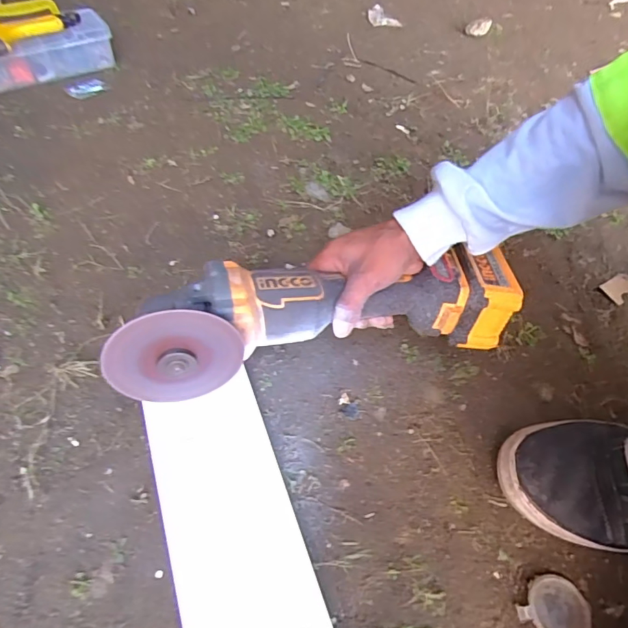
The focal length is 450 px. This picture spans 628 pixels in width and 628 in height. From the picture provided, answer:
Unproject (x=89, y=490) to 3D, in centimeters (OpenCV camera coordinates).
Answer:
(-19.3, 15.1, 38.7)

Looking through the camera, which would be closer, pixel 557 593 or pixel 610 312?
pixel 557 593

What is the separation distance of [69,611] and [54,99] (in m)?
0.74

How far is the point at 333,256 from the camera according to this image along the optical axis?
1.372ft

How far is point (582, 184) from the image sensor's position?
0.36m

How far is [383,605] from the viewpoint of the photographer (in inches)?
13.83

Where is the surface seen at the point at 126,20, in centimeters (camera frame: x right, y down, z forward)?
(-39.8, -62.1, 95.3)

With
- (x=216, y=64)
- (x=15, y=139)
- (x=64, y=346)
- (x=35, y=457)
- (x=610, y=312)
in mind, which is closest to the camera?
(x=35, y=457)

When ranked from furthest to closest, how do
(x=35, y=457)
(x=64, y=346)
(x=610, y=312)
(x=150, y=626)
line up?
(x=610, y=312) > (x=64, y=346) > (x=35, y=457) > (x=150, y=626)

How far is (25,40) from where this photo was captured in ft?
2.38

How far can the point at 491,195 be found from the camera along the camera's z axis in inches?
14.66

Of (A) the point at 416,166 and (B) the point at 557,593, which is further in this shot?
(A) the point at 416,166

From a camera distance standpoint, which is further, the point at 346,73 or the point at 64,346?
the point at 346,73

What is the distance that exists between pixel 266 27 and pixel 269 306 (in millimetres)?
839

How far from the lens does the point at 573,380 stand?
1.587 feet

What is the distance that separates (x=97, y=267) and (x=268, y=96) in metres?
0.44

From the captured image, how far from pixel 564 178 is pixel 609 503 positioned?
10.38 inches

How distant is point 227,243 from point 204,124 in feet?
0.88

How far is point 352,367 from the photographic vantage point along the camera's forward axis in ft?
1.56

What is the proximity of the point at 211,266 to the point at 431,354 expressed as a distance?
25.7cm

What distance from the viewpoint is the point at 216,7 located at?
0.99m

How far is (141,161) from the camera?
0.66 metres

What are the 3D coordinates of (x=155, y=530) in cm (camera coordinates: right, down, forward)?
(-13.1, 17.9, 37.1)
